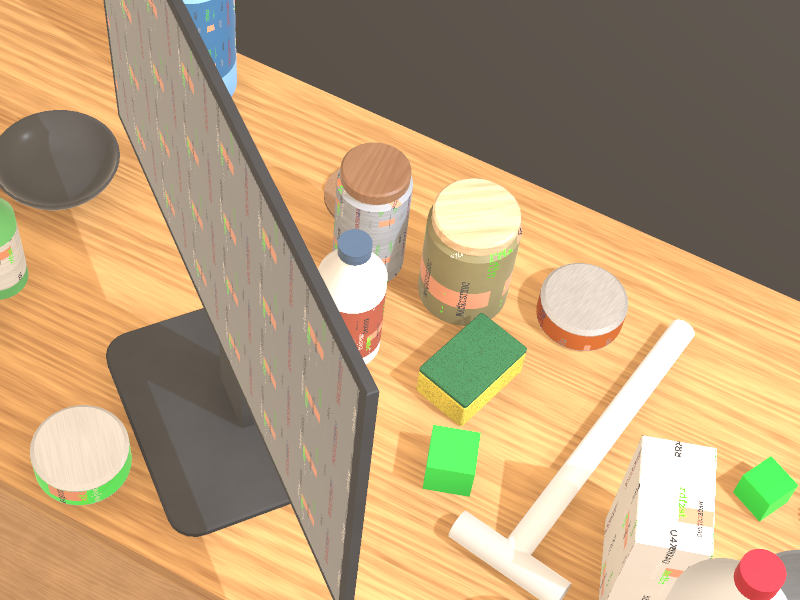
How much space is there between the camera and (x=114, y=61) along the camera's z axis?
1267 mm

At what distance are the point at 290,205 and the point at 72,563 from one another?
2.318 feet

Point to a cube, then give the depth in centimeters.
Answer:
(765, 488), 127.1 centimeters

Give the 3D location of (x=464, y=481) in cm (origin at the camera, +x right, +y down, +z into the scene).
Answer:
(5.7, 15.9, 126.1)

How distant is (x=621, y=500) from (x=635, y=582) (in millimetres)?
77

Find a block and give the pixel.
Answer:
(451, 460)

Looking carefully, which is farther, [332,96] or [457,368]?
[332,96]

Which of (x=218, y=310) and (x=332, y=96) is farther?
(x=332, y=96)

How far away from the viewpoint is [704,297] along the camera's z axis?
1428 millimetres

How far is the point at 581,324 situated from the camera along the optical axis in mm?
1356

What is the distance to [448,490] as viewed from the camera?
1280 millimetres

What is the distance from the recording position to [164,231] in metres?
1.425

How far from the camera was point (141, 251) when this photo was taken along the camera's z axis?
1409 millimetres

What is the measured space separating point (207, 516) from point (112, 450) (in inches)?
3.95

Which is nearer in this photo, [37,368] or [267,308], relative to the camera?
[267,308]

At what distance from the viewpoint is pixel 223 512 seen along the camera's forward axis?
1247mm

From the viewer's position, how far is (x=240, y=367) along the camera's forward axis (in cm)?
115.1

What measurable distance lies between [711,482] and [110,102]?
0.757 m

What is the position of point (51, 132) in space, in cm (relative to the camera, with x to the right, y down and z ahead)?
(-35.6, -17.1, 146.8)
